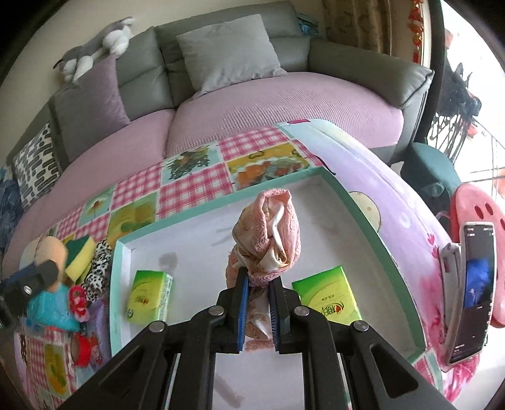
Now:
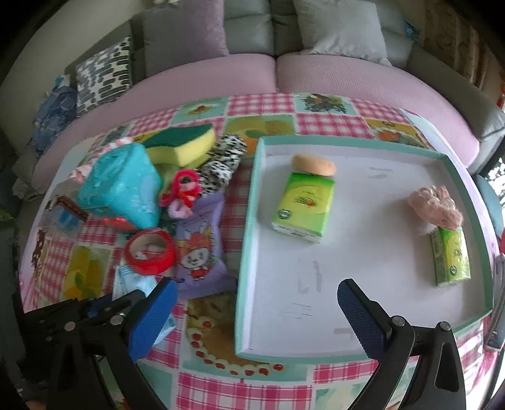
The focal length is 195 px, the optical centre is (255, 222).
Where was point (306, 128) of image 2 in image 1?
[165, 204]
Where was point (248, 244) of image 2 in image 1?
[116, 341]
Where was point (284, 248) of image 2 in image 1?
hidden
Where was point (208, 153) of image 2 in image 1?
[91, 261]
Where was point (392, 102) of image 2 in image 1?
[276, 118]
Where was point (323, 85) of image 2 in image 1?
[200, 134]
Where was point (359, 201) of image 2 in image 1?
[200, 278]
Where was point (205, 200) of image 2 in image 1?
[94, 305]
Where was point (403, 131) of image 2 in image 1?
[275, 156]
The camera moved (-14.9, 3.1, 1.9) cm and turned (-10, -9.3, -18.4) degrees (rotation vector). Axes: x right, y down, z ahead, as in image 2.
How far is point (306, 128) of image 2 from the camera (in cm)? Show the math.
Same point in image 1: (165, 204)
Lens distortion: too large to triangulate
Depth by eye ~ 26.6 cm
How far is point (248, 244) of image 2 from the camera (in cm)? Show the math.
Same point in image 1: (116, 341)
Lens distortion: too large to triangulate
Depth by eye ~ 15.9 cm
